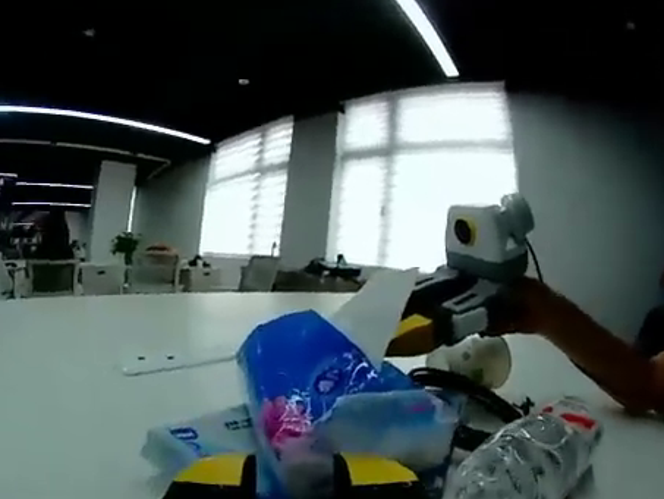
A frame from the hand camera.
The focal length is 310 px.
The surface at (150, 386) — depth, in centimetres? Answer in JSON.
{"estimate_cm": 22.3}
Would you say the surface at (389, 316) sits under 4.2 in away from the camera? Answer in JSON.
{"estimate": false}
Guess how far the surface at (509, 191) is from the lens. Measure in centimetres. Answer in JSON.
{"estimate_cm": 210.7}
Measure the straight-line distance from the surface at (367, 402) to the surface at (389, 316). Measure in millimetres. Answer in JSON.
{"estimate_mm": 56}
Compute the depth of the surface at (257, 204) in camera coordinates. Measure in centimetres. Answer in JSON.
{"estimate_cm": 370.8}
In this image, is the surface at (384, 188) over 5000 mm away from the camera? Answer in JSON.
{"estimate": false}
